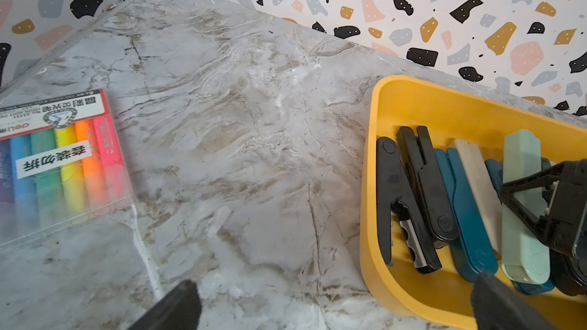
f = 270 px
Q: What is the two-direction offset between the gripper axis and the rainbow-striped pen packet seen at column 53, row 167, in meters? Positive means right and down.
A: -0.237, 0.037
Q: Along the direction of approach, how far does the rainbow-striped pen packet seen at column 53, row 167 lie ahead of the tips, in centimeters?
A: 13.5
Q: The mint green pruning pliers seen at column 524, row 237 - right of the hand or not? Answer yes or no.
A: Yes
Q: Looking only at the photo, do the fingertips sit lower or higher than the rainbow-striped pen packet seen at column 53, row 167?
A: Lower
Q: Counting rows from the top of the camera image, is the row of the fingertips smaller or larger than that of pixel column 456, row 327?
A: Smaller
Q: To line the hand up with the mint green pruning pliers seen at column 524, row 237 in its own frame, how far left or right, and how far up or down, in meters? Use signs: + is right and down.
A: 0.176, 0.098
